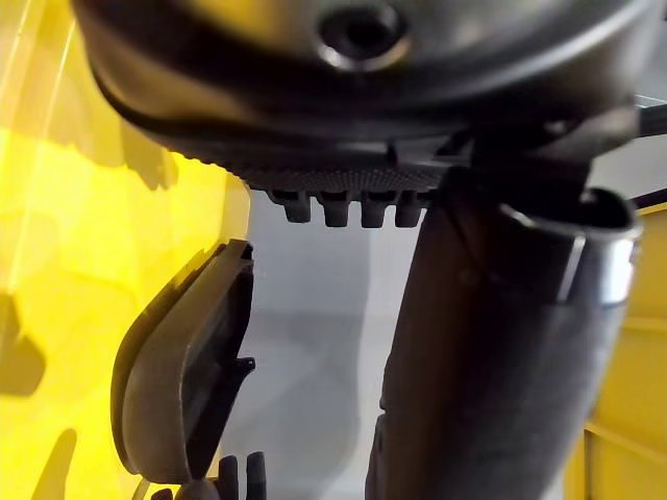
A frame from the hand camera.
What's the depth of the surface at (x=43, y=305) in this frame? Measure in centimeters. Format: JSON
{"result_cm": 13.4}
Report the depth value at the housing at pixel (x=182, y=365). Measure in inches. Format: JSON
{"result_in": 7.5}
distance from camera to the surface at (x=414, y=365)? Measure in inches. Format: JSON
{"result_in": 2.6}
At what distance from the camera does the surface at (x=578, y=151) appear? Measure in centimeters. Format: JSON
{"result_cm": 5.1}
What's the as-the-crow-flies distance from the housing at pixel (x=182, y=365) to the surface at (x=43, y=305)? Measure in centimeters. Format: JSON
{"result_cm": 7.7}
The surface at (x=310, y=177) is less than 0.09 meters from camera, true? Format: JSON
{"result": true}
